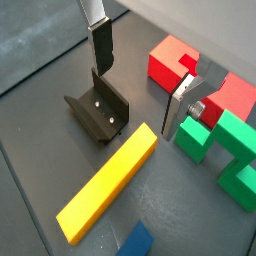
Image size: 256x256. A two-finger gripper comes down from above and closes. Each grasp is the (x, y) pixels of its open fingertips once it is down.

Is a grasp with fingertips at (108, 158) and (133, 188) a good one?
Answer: Yes

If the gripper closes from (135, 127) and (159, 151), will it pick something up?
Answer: No

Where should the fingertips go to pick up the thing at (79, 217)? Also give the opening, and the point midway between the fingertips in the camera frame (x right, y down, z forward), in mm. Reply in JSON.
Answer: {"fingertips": [[97, 164], [130, 200]], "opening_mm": 83, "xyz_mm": [-22, 75, 290]}

